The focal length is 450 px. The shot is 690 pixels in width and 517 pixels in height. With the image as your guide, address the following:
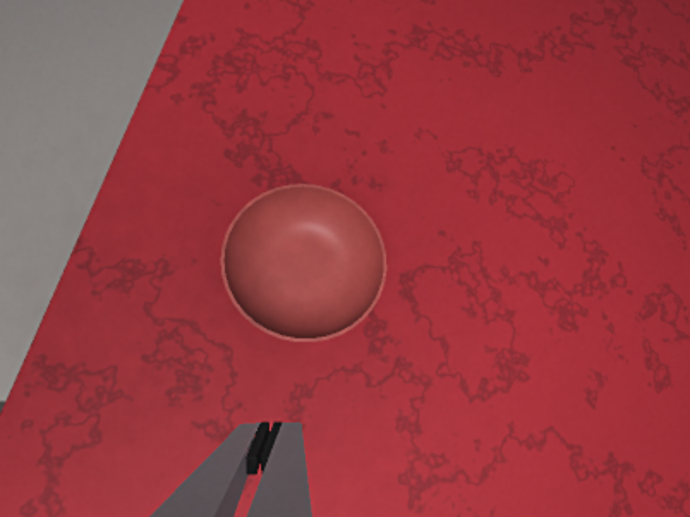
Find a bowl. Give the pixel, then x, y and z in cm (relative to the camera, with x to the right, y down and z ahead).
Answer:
(302, 263), at (-4.1, 0.5, 44.6)

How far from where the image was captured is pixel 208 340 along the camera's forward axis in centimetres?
41.4

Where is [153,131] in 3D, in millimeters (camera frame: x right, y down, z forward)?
(-194, -129, 465)

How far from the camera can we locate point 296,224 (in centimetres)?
45.3

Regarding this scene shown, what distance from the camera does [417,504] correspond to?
402 mm

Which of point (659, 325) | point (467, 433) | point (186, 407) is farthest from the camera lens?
point (659, 325)

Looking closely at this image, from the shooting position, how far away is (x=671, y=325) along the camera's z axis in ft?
1.65

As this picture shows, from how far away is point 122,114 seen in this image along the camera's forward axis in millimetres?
1363

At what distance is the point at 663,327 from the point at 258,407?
0.46 meters

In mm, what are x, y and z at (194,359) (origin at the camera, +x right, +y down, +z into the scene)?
(-134, 91, 408)

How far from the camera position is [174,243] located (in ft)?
1.43

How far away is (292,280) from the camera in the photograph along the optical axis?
43.9 centimetres

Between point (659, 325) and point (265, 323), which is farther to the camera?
point (659, 325)

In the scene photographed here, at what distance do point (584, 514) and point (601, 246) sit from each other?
288mm

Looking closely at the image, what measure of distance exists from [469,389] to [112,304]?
1.130 feet

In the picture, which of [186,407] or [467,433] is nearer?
[186,407]

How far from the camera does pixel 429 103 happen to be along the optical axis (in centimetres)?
53.5

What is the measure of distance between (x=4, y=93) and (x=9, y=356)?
747mm
